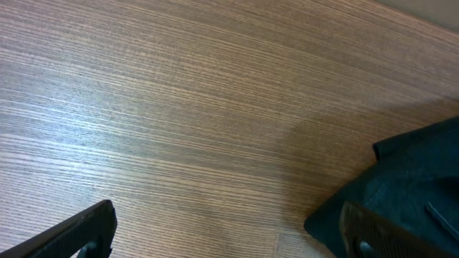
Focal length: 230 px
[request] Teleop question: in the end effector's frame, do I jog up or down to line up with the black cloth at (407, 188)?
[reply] down
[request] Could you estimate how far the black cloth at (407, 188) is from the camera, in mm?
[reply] 216
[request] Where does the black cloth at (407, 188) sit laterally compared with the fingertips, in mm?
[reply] right by 167
